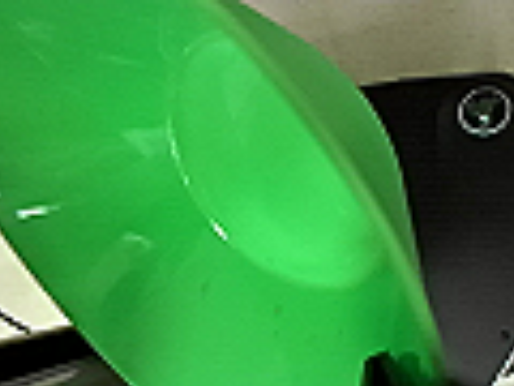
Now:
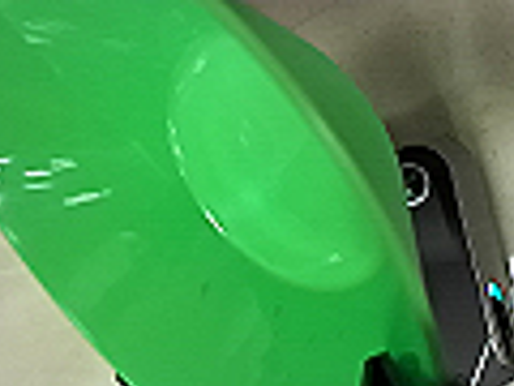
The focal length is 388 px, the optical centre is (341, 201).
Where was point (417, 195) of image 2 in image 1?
[493, 123]
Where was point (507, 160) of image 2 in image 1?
out of view
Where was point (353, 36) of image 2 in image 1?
out of view
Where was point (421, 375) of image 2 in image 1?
on the gripper
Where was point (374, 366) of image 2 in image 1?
on the gripper
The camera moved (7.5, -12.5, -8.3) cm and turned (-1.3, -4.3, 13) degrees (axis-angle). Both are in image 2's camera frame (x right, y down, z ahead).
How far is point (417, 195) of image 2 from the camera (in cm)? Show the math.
Same point in image 1: (493, 123)
Lens distortion: small
Without the rotation = (493, 123) rotated by (1.3, 4.3, -13) degrees = (505, 74)
Disparity in y = 74 - 195 = -121 px
Pixels from centre = 74 - 201 = -127 px
Depth = (focal length · move down - pixels from centre · move ahead) / disparity = (388 · (-12.5) - (-127) · (-8.3)) / (-121) = (-4850 - 1054.1) / (-121) = -5904.1 / (-121) = 48.8 cm
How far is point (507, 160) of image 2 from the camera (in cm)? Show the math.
Same point in image 1: out of view, so can't triangulate
Depth by eye ≈ 72.1 cm
